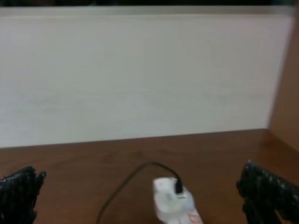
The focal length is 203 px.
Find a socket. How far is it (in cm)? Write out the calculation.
Position in the image: (173, 202)
Opposite edges: (154, 200), (194, 200)
Span in pixels = 194 - 154 = 40 px
Physical span: about 7.3 cm
Depth = focal length * physical span / span in pixels = 203 * 7.3 / 40 = 37.0 cm
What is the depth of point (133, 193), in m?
0.453
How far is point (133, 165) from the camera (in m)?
0.538
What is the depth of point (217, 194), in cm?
44.4
